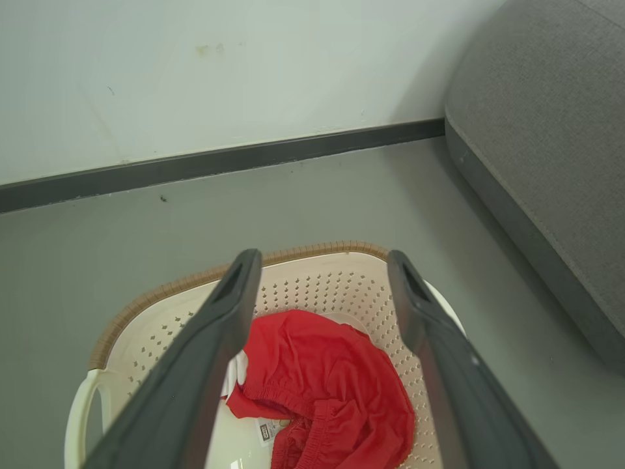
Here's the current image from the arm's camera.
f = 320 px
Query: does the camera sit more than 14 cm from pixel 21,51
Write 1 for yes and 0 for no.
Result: 1
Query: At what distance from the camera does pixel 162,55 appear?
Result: roughly 38.5 cm
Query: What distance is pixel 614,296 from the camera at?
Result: roughly 34.6 cm
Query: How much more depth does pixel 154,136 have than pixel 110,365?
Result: roughly 22.1 cm
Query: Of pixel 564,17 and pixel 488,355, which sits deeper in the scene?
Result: pixel 488,355
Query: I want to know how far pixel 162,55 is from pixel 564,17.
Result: roughly 47.8 cm
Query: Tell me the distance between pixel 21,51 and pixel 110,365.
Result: roughly 34.8 cm
